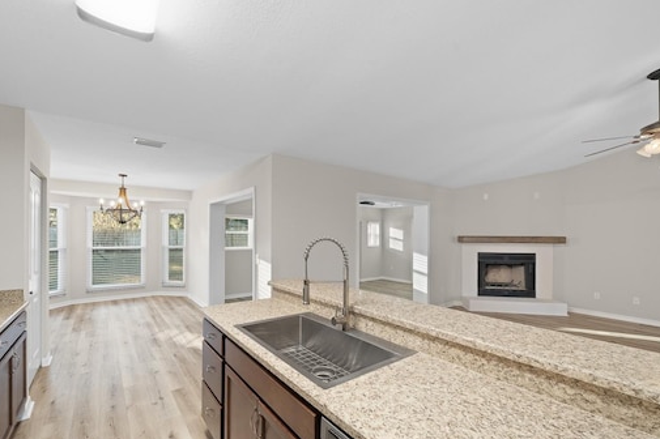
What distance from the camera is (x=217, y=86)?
82.5 inches

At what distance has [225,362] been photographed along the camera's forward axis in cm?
160

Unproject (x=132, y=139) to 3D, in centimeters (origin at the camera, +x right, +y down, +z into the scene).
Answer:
(-204, -82, 284)

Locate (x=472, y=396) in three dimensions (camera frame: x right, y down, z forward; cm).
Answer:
(46, 59, 99)

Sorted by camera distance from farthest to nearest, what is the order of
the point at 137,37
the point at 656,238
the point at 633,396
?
the point at 656,238 > the point at 137,37 > the point at 633,396

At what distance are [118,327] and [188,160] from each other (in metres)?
2.74

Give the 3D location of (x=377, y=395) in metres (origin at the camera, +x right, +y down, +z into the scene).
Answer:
(0.15, 0.59, 0.97)

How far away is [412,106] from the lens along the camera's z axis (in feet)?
9.11

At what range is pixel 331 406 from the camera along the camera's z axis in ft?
2.93

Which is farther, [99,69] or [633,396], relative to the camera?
[99,69]

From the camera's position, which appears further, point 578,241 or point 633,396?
point 578,241

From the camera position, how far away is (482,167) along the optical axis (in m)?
5.27

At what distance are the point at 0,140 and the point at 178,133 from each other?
1.27 meters

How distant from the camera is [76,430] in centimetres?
184

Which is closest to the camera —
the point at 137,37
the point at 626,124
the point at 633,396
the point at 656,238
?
the point at 633,396

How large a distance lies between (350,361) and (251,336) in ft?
1.79

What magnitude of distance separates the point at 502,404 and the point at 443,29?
1.99 m

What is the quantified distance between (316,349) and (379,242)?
8.27 metres

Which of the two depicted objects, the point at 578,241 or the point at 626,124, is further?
the point at 578,241

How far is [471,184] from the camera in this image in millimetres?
6400

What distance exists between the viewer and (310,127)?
289 cm

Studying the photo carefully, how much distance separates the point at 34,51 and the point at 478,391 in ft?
8.96

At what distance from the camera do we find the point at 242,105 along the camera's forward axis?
236 cm
